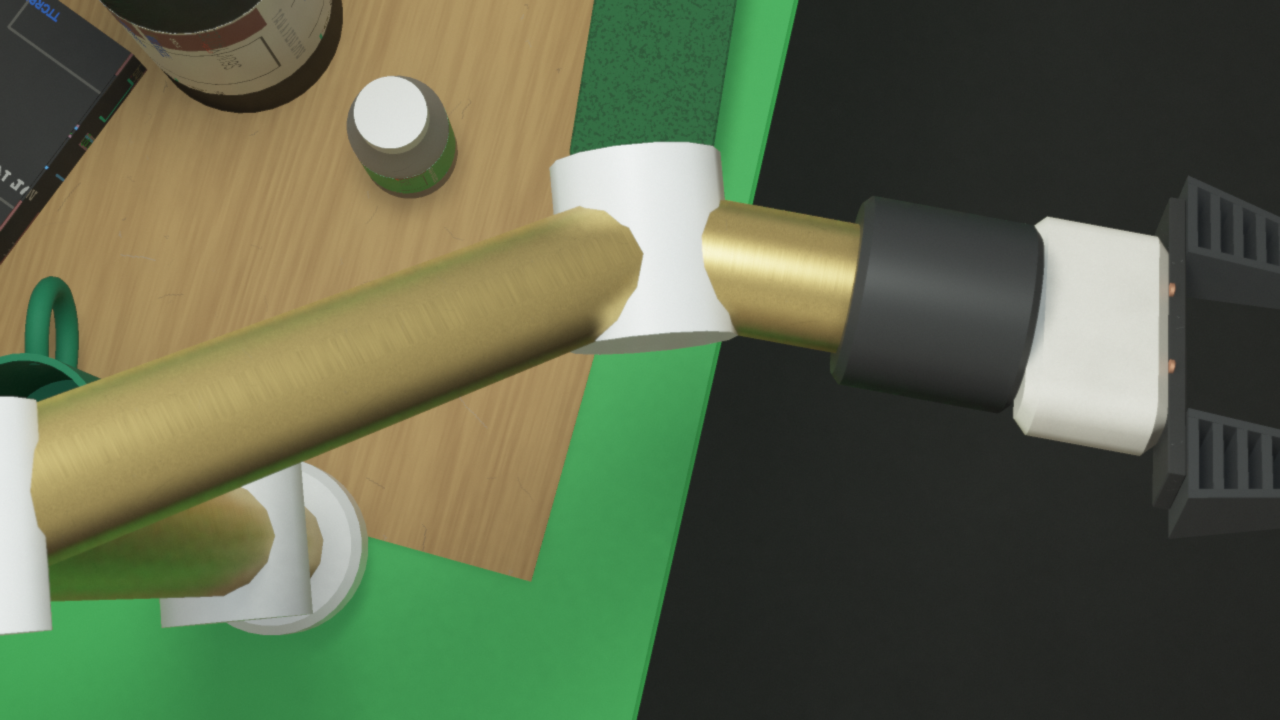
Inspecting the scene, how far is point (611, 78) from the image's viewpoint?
41.97 inches

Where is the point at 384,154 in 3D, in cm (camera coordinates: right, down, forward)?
(-10.7, -8.6, 102.6)

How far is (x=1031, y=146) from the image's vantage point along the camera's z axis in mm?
1891

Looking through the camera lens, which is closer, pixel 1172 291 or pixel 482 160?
pixel 1172 291

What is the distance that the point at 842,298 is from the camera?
2.661 feet

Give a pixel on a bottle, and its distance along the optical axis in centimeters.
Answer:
(402, 136), 101.2 centimeters

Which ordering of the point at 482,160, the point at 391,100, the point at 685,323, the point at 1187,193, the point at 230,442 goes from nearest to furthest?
the point at 230,442, the point at 685,323, the point at 1187,193, the point at 391,100, the point at 482,160

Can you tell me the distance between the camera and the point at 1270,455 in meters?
0.796

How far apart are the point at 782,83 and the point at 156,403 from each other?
124.7 centimetres

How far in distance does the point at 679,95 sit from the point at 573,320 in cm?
29.9

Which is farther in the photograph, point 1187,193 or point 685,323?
point 1187,193

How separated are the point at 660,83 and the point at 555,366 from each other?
0.438ft

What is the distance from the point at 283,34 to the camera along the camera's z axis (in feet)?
3.305

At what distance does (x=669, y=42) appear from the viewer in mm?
1068

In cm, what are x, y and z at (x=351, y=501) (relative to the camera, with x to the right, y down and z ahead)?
(-12.4, 6.1, 106.2)

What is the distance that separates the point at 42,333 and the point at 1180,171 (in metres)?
1.105

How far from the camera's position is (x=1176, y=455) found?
79.1 cm

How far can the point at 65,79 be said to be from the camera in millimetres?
1072
